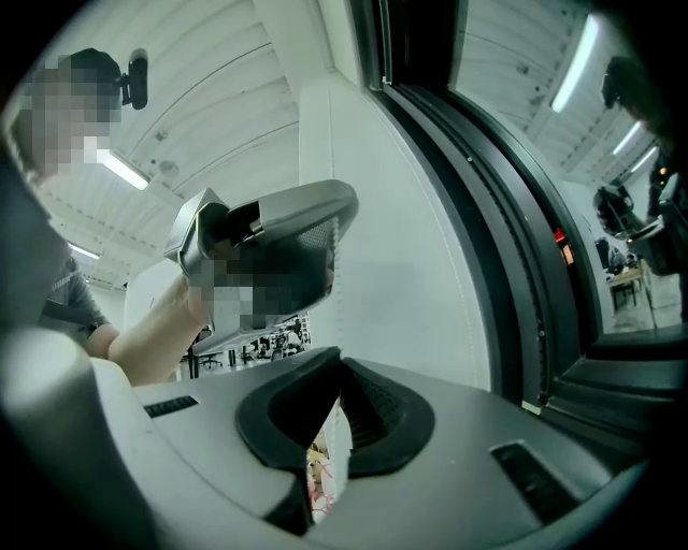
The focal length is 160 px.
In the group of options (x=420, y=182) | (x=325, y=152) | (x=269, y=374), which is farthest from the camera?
(x=325, y=152)

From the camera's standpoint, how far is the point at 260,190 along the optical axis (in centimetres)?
165.6

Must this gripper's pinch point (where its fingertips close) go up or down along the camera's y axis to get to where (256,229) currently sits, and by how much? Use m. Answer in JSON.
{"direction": "up", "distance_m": 0.086}

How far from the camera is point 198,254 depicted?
9.6 cm

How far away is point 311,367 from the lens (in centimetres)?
7.7

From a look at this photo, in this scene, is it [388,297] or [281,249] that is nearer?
[281,249]

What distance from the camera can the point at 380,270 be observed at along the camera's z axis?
22.0 centimetres

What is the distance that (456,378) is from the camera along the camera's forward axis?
0.528 ft

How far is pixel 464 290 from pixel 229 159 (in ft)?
6.371

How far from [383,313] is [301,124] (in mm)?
550

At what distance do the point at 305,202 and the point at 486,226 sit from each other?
0.240m

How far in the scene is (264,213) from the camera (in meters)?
0.107

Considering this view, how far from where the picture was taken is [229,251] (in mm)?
113

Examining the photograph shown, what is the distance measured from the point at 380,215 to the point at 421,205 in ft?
0.235

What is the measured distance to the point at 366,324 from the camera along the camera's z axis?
20.5cm

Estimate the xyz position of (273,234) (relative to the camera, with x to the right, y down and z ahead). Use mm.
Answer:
(-51, -29, 115)

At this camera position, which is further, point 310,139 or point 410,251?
point 310,139

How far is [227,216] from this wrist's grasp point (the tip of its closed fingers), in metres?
0.132

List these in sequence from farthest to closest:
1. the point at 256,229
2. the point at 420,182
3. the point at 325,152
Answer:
1. the point at 325,152
2. the point at 420,182
3. the point at 256,229

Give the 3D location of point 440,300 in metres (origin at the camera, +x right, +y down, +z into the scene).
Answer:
(0.130, 0.036, 0.192)

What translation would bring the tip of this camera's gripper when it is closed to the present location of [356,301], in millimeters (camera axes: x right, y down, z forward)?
(27, -15, 109)

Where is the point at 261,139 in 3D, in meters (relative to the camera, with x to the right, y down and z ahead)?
(-0.697, -1.180, 1.096)

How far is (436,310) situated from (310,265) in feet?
0.554

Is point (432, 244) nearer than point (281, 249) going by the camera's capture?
No

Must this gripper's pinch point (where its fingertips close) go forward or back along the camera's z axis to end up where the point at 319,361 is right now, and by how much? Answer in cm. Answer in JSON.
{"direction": "back", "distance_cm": 2.2}

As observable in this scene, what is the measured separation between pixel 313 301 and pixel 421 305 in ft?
0.464

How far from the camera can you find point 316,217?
11.9 cm
